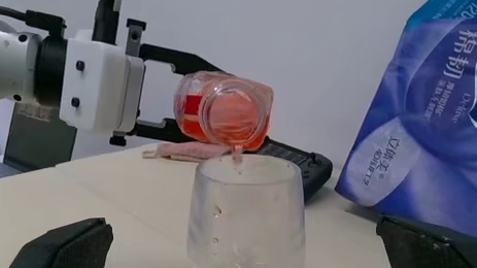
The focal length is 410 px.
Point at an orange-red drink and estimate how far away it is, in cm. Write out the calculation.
Position in the image: (228, 115)
Edges: (175, 97), (269, 124)
Span in the image = √((269 - 175)² + (124 - 97)²) = 98 px
True span ≈ 6.1 cm
Depth = focal length × true span / span in the image = 410 × 6.1 / 98 = 25.5 cm
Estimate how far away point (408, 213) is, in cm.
48.0
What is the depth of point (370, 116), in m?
0.53
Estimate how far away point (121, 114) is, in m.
0.22
